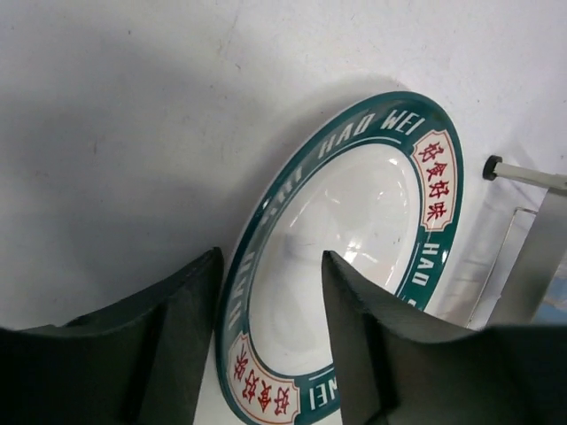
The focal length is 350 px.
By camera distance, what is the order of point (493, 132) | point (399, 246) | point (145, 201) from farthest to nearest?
point (493, 132) > point (399, 246) > point (145, 201)

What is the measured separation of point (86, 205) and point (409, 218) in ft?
0.614

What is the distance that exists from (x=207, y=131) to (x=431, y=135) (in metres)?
0.130

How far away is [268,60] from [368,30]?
0.200ft

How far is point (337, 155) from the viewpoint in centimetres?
16.5

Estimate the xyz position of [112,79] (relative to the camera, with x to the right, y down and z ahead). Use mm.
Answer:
(-50, -40, 102)

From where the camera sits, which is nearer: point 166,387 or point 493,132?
point 166,387

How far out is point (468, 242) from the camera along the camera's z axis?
35.2 centimetres

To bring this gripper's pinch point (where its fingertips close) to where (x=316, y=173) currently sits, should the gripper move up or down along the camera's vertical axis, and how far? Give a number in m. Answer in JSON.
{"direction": "up", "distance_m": 0.037}

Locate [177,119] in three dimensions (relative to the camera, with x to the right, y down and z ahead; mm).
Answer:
(-36, -32, 118)

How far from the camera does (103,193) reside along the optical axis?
0.111 metres

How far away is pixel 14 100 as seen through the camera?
0.089m

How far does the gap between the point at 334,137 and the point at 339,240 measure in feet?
0.214

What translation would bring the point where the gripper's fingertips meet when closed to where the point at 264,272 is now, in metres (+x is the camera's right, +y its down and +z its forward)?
(-0.003, 0.010, 0.016)

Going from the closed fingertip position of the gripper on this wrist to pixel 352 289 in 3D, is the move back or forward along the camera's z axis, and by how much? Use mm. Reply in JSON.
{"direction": "back", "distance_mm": 52}

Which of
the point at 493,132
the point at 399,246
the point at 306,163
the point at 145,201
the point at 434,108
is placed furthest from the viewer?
the point at 493,132

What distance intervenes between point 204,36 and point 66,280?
0.092 metres

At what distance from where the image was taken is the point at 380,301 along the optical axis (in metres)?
0.090

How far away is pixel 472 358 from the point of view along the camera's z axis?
3.6 cm

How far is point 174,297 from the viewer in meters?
0.091

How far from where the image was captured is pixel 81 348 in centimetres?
4.8

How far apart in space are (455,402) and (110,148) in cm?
10.9

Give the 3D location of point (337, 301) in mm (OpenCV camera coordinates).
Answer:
(16, 24, 97)

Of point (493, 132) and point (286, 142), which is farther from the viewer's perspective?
point (493, 132)

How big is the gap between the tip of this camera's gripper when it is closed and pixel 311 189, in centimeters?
3.9

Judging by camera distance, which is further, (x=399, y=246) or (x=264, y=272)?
(x=399, y=246)

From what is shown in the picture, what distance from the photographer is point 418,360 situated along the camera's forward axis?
0.048m
